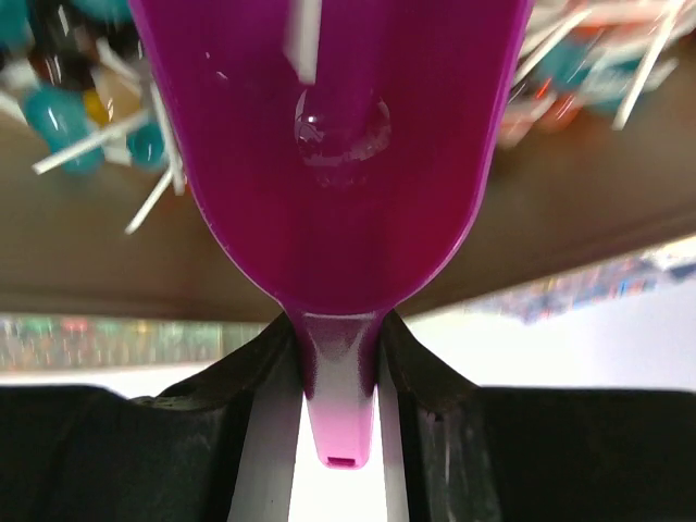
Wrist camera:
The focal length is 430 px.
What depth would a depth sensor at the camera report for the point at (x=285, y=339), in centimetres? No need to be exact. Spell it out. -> Eleven centimetres
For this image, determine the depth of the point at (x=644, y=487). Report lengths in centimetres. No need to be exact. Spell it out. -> Three centimetres
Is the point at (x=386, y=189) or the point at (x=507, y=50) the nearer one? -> The point at (x=507, y=50)
